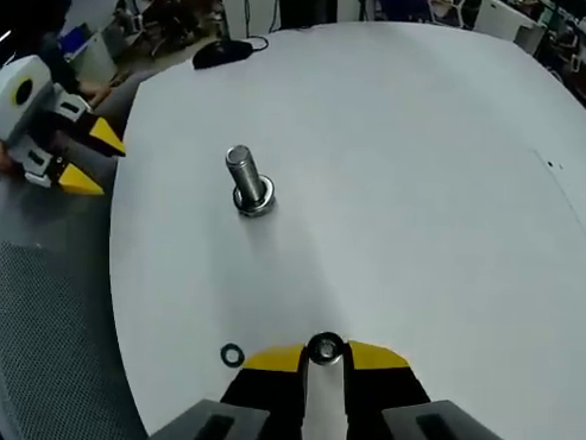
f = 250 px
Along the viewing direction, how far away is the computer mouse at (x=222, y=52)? 36.7 centimetres
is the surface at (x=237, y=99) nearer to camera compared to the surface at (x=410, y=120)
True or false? False
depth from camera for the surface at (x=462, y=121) 26.2 centimetres
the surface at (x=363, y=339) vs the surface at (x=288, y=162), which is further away The surface at (x=288, y=162)
